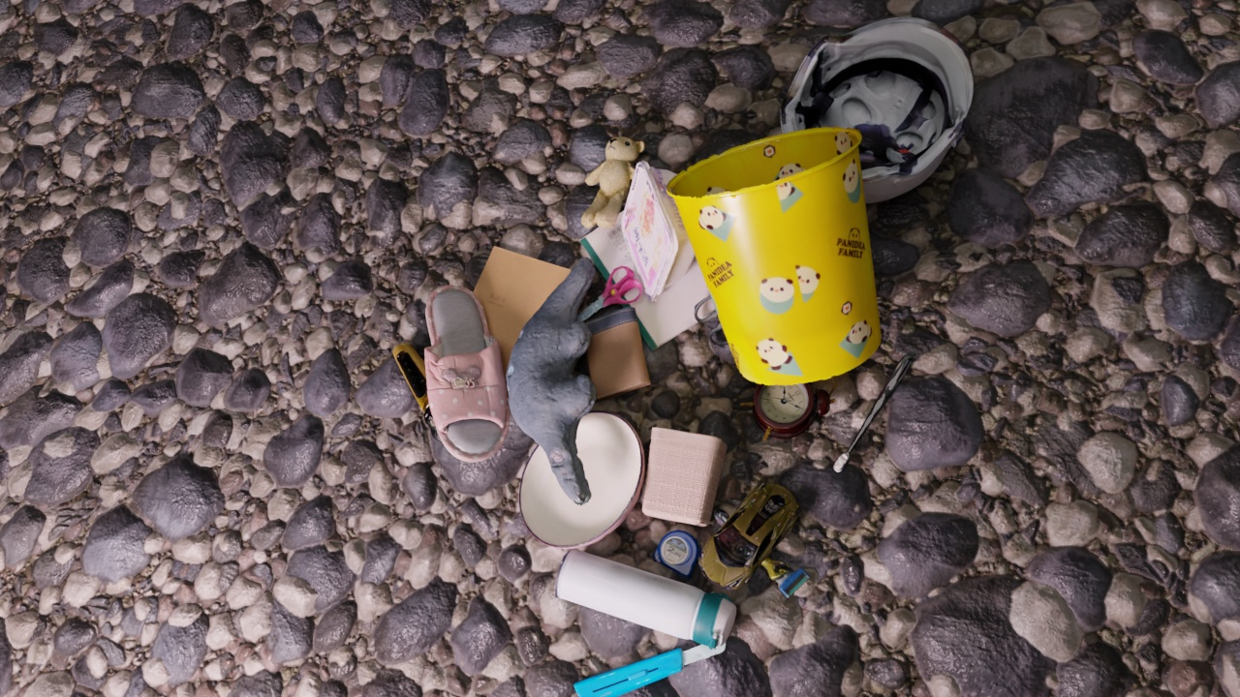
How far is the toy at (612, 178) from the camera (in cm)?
129.4
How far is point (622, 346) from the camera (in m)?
1.22
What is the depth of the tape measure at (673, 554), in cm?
114.5
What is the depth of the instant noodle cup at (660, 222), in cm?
119.6
